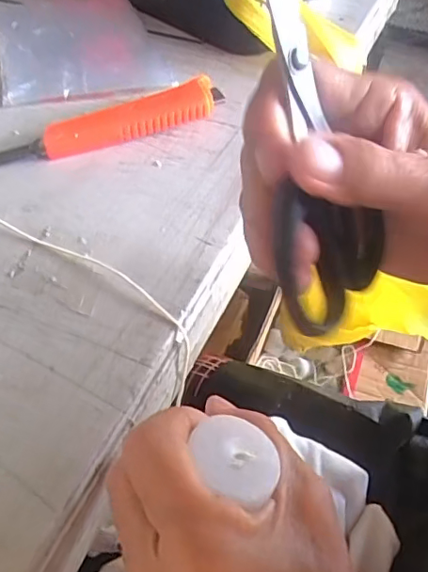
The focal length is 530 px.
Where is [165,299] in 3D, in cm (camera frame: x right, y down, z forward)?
(-2.7, 0.7, 29.6)

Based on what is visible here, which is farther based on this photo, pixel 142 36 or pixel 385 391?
pixel 385 391

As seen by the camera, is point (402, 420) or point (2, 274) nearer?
point (2, 274)

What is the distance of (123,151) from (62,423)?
204mm

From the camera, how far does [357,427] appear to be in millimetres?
413

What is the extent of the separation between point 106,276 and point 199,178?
0.345 ft

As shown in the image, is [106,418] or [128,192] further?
[128,192]

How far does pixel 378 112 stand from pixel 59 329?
0.613 ft

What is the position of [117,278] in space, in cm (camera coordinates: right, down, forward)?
(-5.3, -0.5, 29.8)

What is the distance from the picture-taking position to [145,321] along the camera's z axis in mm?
283

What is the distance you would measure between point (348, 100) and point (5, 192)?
0.245 m

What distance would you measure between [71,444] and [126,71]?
32.5 cm

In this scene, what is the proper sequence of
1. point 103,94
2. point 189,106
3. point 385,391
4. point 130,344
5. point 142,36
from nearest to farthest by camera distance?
1. point 130,344
2. point 189,106
3. point 103,94
4. point 142,36
5. point 385,391

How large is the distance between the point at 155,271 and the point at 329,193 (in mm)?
163

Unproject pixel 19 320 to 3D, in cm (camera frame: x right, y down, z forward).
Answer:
(-10.0, 1.8, 28.1)

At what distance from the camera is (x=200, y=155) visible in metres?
0.381

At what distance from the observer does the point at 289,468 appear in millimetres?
192

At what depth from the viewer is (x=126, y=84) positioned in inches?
17.06

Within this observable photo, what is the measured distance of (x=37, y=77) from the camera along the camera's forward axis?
0.430 m

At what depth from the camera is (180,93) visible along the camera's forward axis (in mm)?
385

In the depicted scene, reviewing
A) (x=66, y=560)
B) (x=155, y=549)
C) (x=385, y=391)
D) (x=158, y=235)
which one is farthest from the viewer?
(x=385, y=391)

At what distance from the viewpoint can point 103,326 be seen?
28.2 cm

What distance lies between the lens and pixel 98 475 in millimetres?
239
